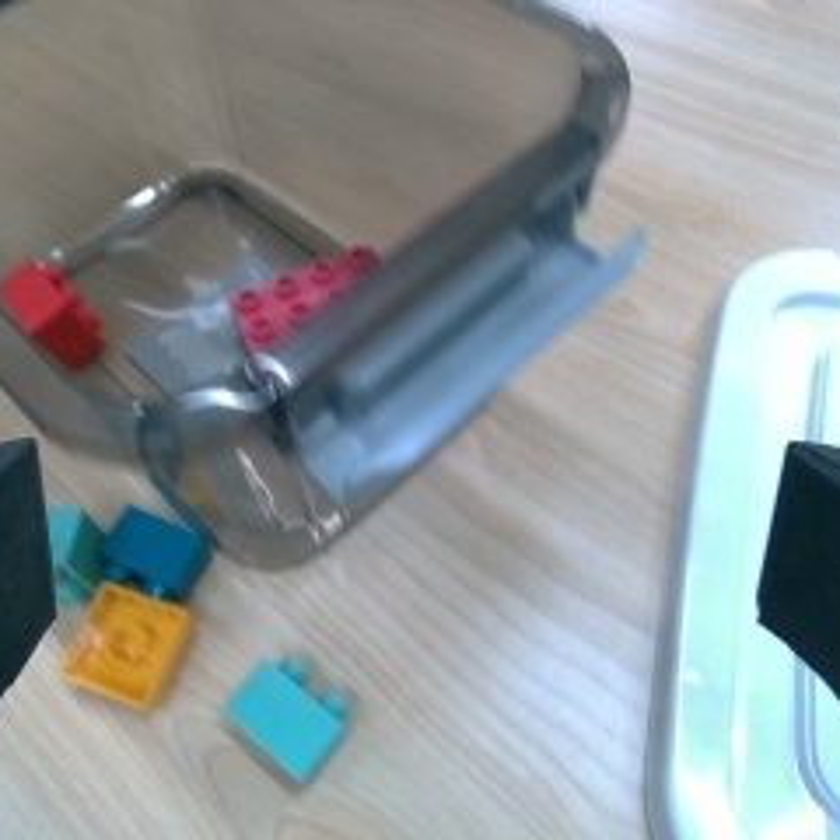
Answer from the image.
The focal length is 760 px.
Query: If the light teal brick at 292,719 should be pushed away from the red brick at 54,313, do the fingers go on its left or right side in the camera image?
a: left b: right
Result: a
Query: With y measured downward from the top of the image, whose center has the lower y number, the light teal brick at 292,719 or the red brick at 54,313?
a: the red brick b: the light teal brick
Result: a
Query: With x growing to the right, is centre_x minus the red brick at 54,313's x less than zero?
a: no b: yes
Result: a
